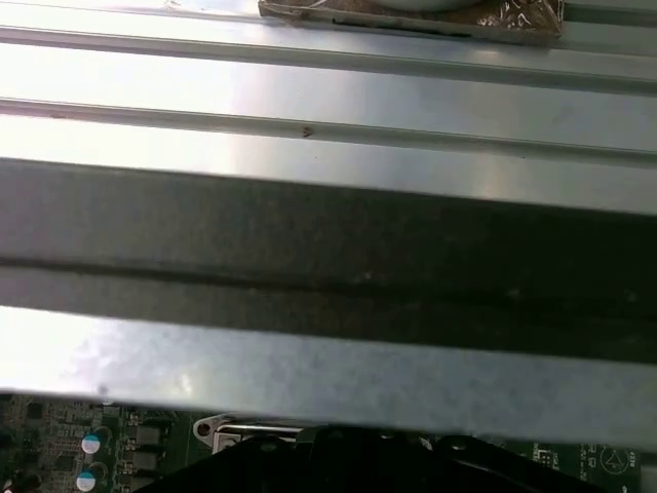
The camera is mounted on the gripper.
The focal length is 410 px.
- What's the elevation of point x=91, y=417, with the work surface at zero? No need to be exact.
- 0.03 meters
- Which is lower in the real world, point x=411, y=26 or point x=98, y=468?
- Point x=411, y=26
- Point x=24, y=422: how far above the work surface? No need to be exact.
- 0.03 meters
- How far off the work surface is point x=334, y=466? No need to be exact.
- 0.09 meters
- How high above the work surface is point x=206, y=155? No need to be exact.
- 0.00 meters
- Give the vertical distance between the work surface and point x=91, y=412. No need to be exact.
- 0.03 meters
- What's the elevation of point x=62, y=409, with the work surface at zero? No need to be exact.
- 0.03 meters
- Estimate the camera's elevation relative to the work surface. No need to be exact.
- 0.21 meters
